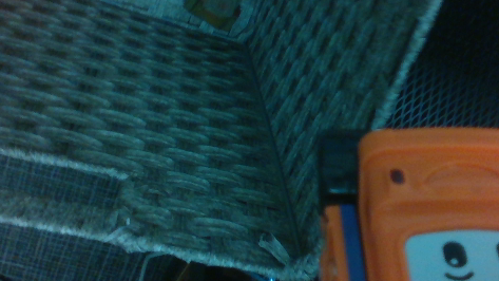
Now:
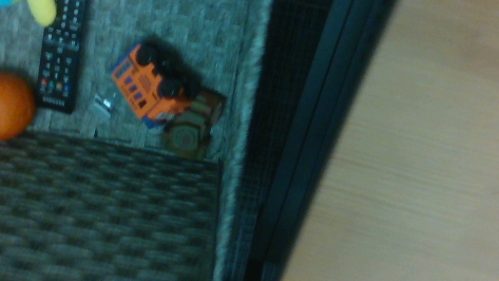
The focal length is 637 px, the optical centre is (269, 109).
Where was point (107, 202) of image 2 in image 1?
[141, 70]
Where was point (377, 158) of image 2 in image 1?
out of view
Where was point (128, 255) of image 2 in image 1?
[183, 128]
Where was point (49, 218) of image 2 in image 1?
[85, 79]
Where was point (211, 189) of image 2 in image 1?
[244, 70]
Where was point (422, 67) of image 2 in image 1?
out of view
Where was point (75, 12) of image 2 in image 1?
out of view
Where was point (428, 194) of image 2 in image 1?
out of view
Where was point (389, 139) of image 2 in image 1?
out of view
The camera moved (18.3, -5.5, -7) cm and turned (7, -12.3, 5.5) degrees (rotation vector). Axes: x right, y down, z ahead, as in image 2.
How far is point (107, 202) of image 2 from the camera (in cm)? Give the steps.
Same point in image 1: (141, 70)
Lens distortion: small
Corrected for the turn = (141, 70) rotated by (-7, 12.3, -5.5) degrees = (280, 154)
Parallax in x = 280 - 107 = 173 px
Pixels from centre = 280 - 269 = 11 px
Depth = (focal length * move right - pixels from centre * move ahead) / parallax = (637 * 18.3 - 11 * (-7)) / 173 = (11657.1 - (-77)) / 173 = 11734.1 / 173 = 67.8 cm
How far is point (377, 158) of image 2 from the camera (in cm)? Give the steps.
Same point in image 1: out of view, so can't triangulate
Depth by eye ~ 28.8 cm
